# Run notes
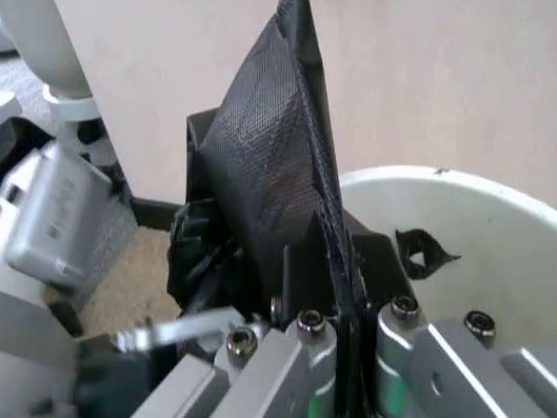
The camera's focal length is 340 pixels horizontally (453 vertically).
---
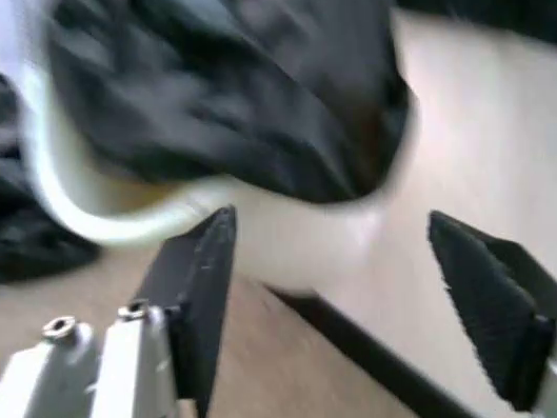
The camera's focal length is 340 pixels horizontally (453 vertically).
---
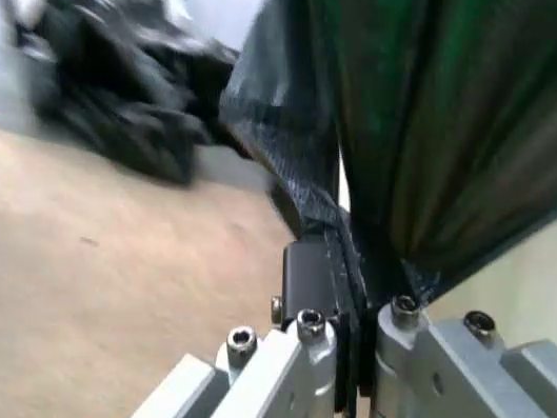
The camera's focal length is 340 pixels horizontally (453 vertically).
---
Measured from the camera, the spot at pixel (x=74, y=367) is 33.0 cm away.
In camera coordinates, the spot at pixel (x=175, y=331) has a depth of 42.1 cm.
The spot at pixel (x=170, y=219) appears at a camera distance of 56.0 cm.
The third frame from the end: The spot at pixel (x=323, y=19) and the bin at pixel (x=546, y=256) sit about 28.9 cm from each other.
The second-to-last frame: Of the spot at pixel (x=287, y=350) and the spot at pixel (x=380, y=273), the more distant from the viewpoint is the spot at pixel (x=287, y=350).
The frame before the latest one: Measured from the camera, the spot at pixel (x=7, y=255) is 59.5 cm away.
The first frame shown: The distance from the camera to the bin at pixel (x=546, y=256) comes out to 21.1 cm.
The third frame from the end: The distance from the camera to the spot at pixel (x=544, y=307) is 21.8 cm.
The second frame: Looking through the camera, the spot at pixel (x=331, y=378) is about 56.9 cm away.
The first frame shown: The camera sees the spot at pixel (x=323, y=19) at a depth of 39.6 cm.
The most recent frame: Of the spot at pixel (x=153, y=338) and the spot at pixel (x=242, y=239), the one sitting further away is the spot at pixel (x=242, y=239).
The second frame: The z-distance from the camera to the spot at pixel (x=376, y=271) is 51.1 cm.
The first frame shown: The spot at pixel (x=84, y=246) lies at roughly 14.3 cm from the camera.
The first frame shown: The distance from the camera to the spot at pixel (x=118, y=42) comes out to 52.2 cm.
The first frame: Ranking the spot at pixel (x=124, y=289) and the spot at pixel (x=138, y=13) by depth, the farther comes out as the spot at pixel (x=124, y=289).
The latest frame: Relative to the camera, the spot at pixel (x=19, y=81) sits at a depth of 61.6 cm.
